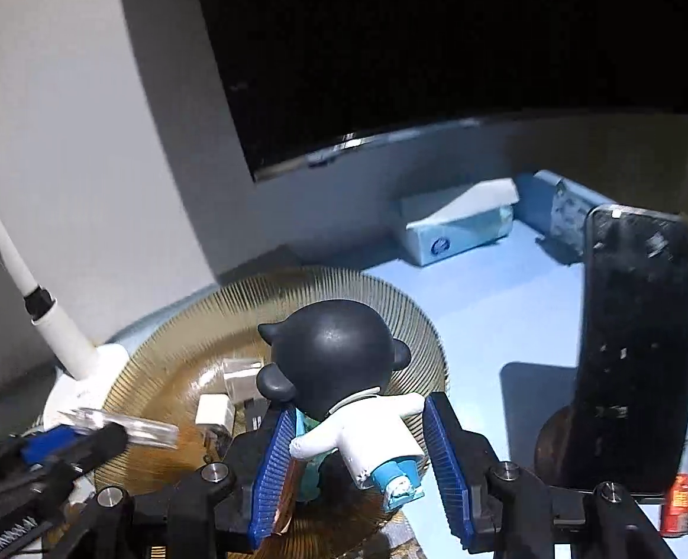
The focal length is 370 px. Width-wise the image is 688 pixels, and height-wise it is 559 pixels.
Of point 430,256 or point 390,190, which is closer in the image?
point 430,256

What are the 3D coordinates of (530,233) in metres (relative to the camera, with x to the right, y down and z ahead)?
(0.240, -0.063, 0.428)

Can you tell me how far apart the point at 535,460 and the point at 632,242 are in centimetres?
15.7

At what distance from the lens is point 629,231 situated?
0.513 ft

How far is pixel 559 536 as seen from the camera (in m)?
0.06

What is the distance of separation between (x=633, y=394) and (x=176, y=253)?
0.46 meters

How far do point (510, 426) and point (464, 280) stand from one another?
0.603 ft

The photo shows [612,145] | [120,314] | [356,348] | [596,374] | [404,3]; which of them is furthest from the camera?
[612,145]

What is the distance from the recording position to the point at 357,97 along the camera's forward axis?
11.20 inches

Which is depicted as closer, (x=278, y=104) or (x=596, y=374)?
(x=596, y=374)

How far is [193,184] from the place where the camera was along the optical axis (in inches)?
14.96

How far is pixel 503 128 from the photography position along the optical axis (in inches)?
17.63

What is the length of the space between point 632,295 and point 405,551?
0.20 m

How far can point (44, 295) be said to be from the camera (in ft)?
1.04

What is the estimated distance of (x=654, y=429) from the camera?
0.13 meters

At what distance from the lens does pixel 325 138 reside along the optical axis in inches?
11.72

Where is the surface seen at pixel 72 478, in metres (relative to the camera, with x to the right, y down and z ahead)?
(-0.128, 0.089, 0.115)

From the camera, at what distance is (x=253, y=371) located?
0.956ft

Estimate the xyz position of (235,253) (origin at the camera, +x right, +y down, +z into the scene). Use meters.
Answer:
(-0.133, -0.033, 0.437)

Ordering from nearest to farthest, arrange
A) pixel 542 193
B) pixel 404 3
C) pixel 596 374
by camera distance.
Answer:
pixel 596 374, pixel 404 3, pixel 542 193

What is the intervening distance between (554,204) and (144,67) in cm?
48.1

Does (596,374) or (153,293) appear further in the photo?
(153,293)

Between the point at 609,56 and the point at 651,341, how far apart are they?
15.76 inches
